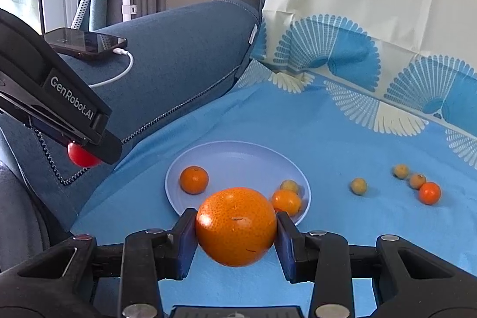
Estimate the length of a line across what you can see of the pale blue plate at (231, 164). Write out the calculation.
True size ≈ 19.5 cm
Edge pixels: (166, 174), (309, 186)
Size in pixels = sqrt((309 - 166)^2 + (186 - 174)^2) = 144 px
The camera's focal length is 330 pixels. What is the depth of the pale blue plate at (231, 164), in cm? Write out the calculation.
Distance = focal length * true size / size in pixels = 330 * 19.5 / 144 = 44.7 cm
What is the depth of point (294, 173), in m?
0.47
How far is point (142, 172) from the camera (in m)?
0.46
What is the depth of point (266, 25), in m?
0.75
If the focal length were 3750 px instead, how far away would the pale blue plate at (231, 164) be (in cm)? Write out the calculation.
Distance = focal length * true size / size in pixels = 3750 * 19.5 / 144 = 507.8 cm
